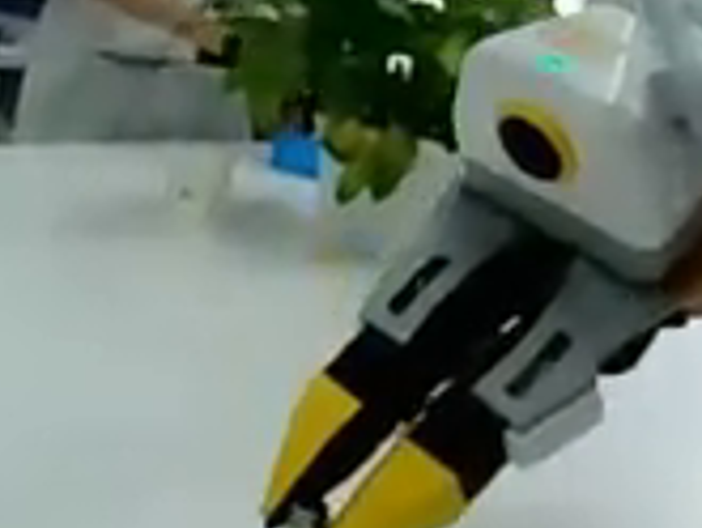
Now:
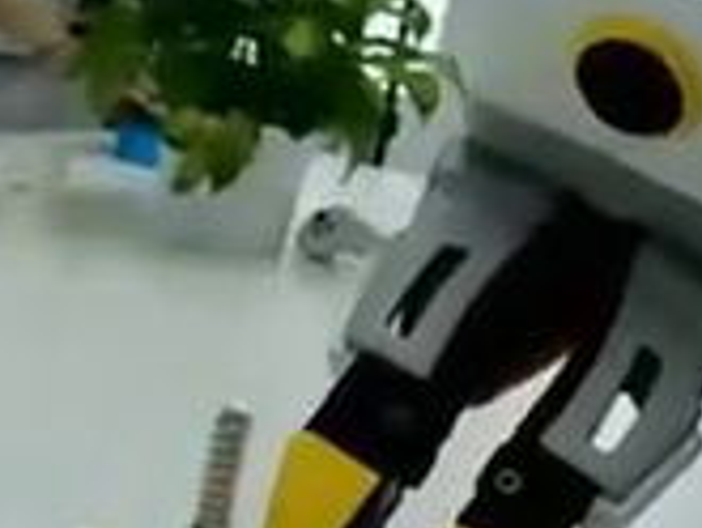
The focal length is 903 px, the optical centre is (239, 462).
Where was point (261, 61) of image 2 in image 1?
[415, 76]
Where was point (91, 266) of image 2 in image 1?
[255, 270]
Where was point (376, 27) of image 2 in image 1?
hidden
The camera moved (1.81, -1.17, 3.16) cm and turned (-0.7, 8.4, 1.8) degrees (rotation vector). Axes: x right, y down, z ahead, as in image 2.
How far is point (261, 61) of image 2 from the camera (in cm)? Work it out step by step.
Same point in image 1: (415, 76)
Lens distortion: too large to triangulate
Depth ≈ 74.5 cm
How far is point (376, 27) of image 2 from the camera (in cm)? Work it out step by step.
Same point in image 1: hidden, so can't triangulate
Depth ≈ 78.6 cm
